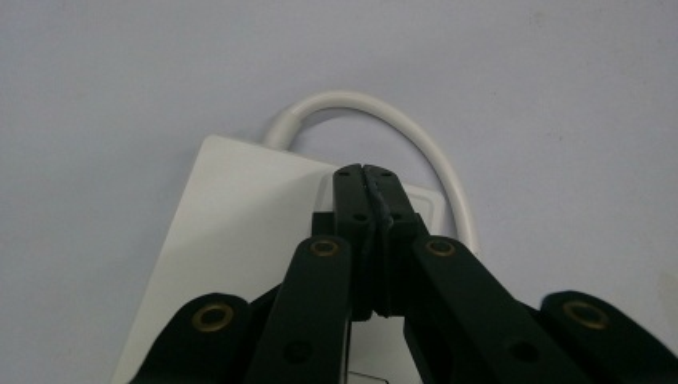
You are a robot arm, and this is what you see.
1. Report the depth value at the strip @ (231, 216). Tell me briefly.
Depth: 11 cm.
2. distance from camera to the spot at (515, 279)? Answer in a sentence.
That's 14 cm.
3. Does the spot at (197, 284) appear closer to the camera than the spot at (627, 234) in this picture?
Yes
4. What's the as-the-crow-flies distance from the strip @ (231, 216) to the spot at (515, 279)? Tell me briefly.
Best guess: 11 cm.
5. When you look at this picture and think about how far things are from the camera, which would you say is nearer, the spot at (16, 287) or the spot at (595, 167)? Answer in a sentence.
It looks like the spot at (16, 287) is nearer.
